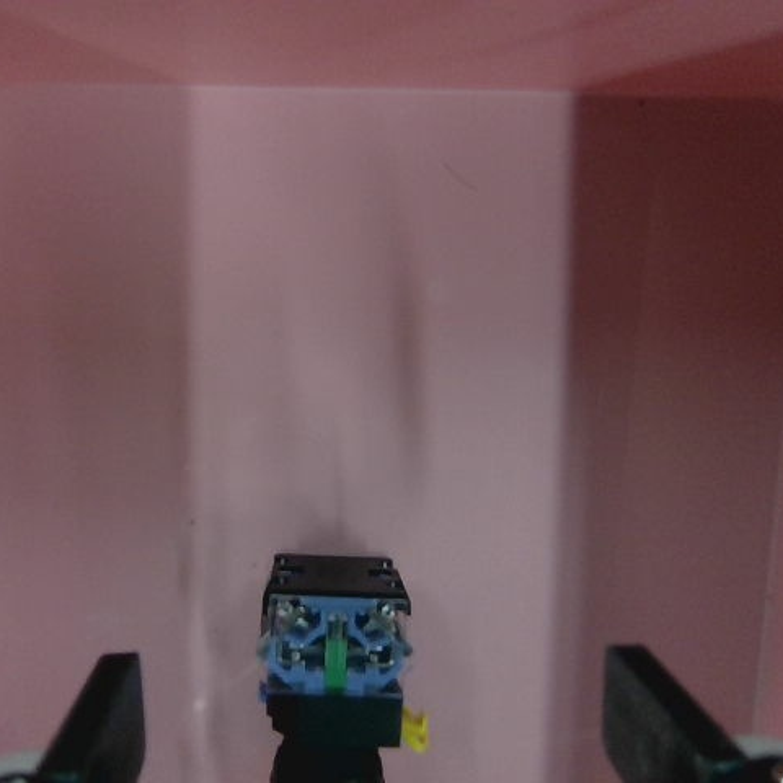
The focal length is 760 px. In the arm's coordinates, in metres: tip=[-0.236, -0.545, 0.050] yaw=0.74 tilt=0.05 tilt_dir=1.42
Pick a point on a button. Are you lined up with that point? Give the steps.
Button: pixel (335, 653)
Spot straight below the gripper: (360, 634)
Error right in the picture ≈ -0.006 m
Error up in the picture ≈ -0.004 m
Picture right, in the arm's axes = (cos(yaw), sin(yaw)) = (cos(0.74), sin(0.74)) = (0.738, 0.674)
Picture up, in the arm's axes = (-sin(yaw), cos(yaw)) = (-0.674, 0.738)
Move = error right × picture right + error up × picture up = -0.006 × (0.738, 0.674) + (-0.004) × (-0.674, 0.738) = (-0.002, -0.007) m
New position = tip + move = (-0.236, -0.545) + (-0.002, -0.007) = (-0.238, -0.552) m
Length of the move = √((-0.002)² + (-0.007)²) = 0.007 m
Lined up (within 0.02 m)? 0.007 < 0.02, so yes
